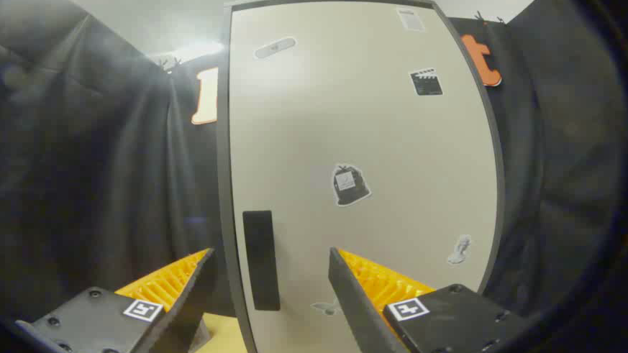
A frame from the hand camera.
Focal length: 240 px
What is the direct line distance between the point at 318,108 and the shoe cabinet door at 369,126?
(A) 0.107 m
(B) 0.055 m
B
Would the point at 318,108 be more than 0.1 m from the camera in this shot?
(A) Yes
(B) No
A
how far away is the point at 376,200 from the point at 438,292
(A) 0.093 m
(B) 0.059 m
(C) 0.148 m
C
Range to the shoe cabinet door at 369,126?
(A) 0.150 m
(B) 0.224 m
B
Please tell me the depth of the point at 286,226 as seen from the camera.
(A) 0.217 m
(B) 0.143 m
(C) 0.094 m
A
